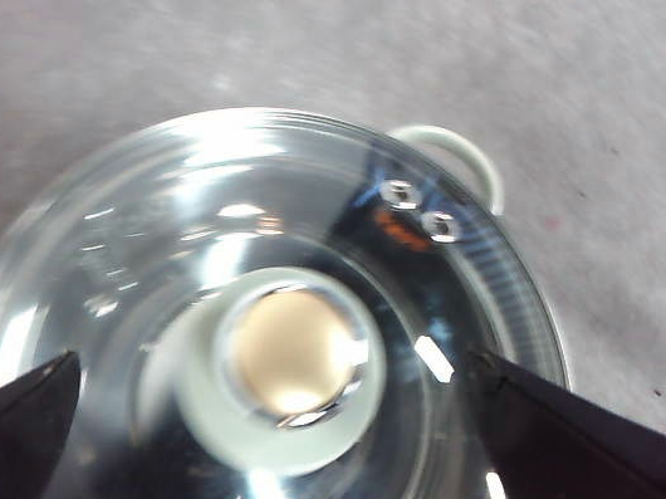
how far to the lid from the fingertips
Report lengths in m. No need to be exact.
0.07 m
